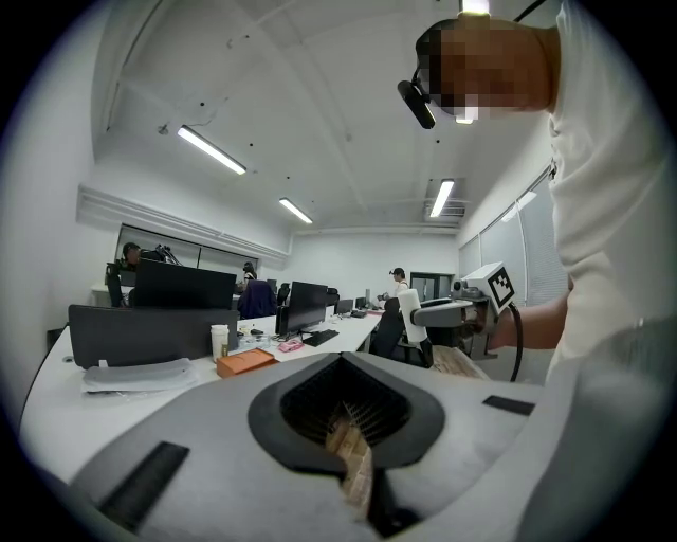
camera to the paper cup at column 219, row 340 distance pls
0.64 m.
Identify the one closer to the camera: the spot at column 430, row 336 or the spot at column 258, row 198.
The spot at column 430, row 336.
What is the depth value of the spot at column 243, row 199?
3.67 m.
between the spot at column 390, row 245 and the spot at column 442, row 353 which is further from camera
The spot at column 390, row 245.
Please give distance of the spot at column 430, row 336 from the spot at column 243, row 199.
4.79 m.
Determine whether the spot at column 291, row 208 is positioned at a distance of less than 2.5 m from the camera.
No.
